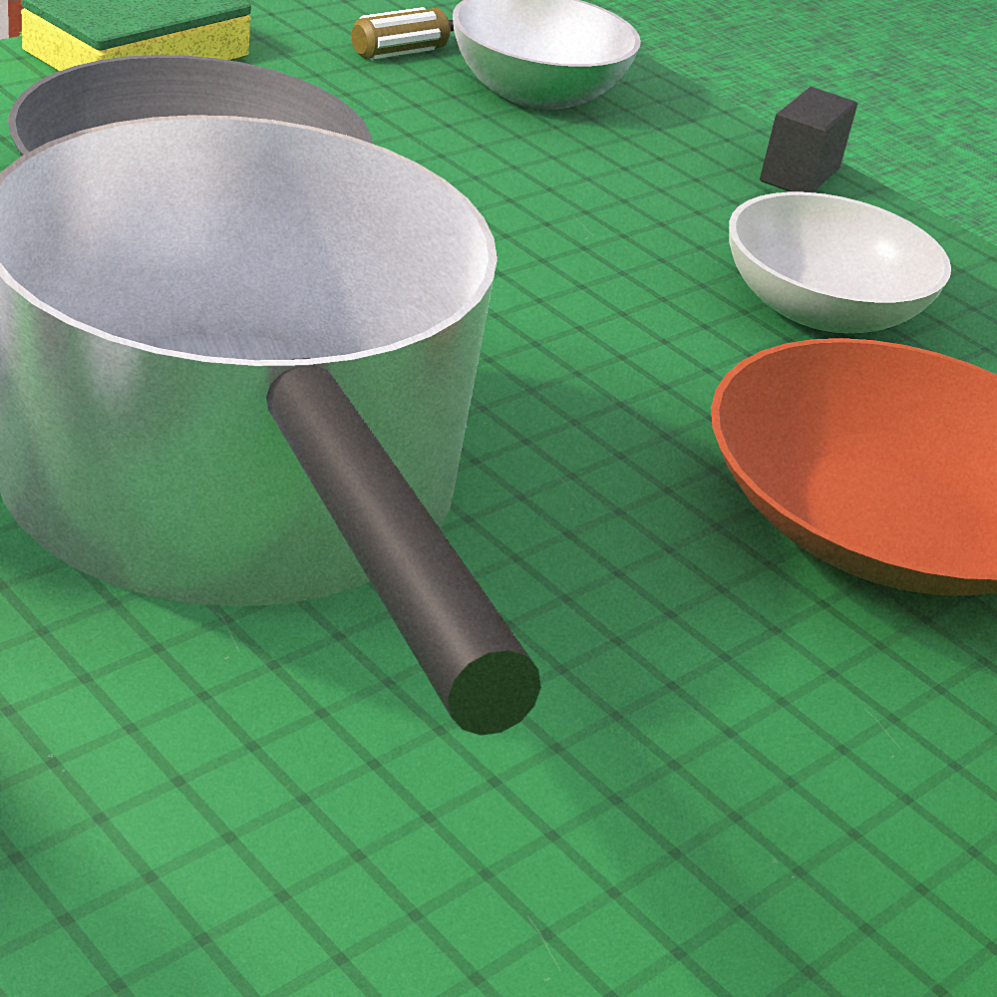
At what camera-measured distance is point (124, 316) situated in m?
0.673

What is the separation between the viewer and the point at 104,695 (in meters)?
0.531

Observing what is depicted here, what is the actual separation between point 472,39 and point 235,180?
0.900 feet

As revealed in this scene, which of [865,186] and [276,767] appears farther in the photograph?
[865,186]

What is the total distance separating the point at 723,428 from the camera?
642 mm

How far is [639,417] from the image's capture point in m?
0.697

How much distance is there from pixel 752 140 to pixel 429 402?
43.2 centimetres

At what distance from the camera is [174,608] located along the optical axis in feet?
1.860

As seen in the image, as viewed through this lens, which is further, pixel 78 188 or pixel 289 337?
pixel 289 337

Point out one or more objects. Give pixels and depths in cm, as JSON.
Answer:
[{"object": "block", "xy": [808, 141], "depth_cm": 86.6}, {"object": "sponge", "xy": [134, 29], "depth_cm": 86.1}]

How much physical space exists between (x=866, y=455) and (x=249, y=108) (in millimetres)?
329

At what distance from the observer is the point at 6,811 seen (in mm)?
489

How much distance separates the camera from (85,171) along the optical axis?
62.7 centimetres

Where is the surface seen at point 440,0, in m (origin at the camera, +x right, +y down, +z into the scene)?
(-0.034, -0.293, 1.031)

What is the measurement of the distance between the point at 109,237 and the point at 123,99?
171mm

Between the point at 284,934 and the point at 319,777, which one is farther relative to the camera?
the point at 319,777

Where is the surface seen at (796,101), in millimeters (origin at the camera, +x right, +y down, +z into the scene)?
(150, -200, 882)

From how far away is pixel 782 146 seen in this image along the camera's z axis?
875 mm
